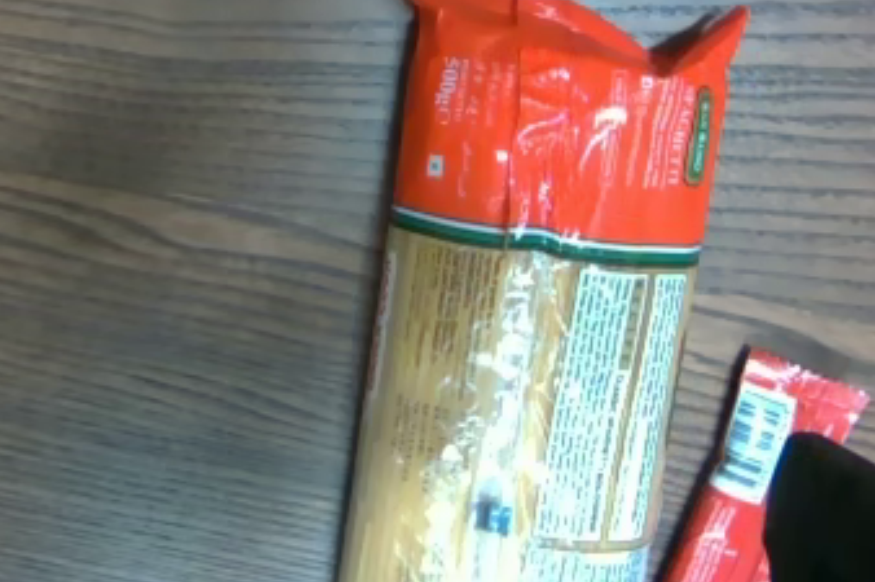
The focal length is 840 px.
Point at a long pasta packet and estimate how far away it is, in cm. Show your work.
Pixel: (544, 360)
Opposite edges: (378, 308), (684, 341)
Apparent size = √((684 - 378)² + (341 - 308)²) = 308 px
Actual size ≈ 8.1 cm
Distance = focal length · actual size / apparent size = 840 · 8.1 / 308 = 22.1 cm
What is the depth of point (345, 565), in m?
0.25
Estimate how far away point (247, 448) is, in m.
0.26
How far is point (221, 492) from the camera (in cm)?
25.9
